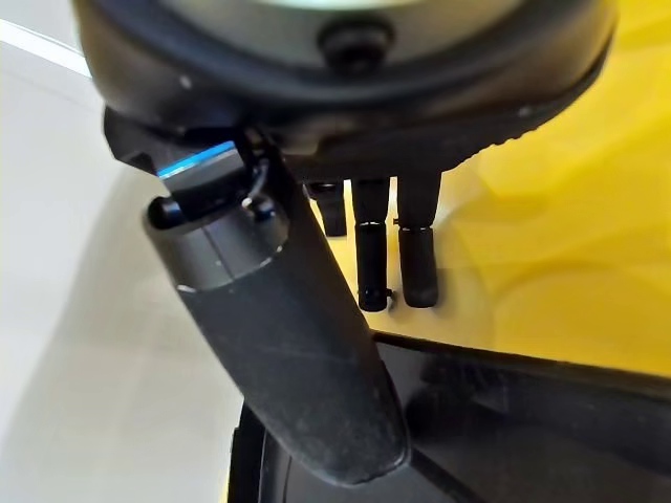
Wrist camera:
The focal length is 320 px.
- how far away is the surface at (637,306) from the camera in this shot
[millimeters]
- 82 mm
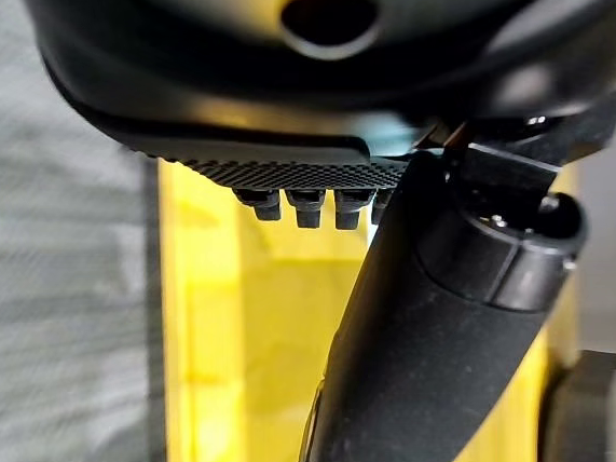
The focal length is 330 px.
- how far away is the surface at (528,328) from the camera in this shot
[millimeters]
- 59 mm
